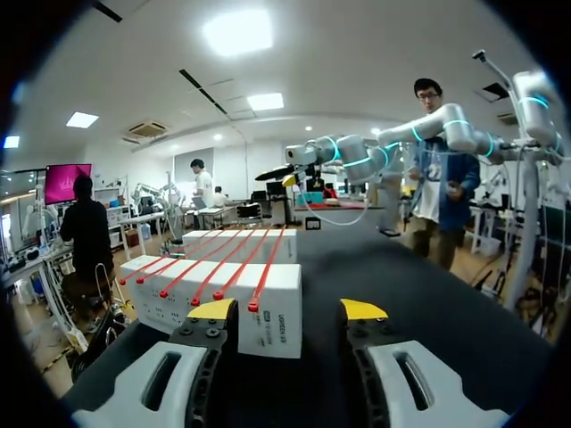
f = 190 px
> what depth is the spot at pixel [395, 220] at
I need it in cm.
The camera is 253 centimeters from the spot at pixel [395, 220].
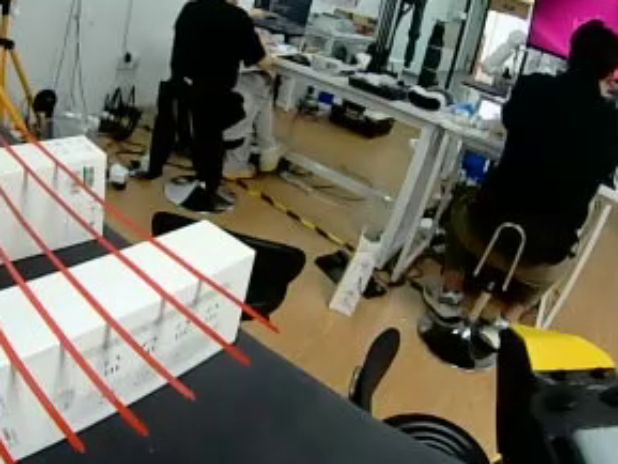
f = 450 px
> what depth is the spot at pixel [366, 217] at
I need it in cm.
The camera is 252 centimeters from the spot at pixel [366, 217].
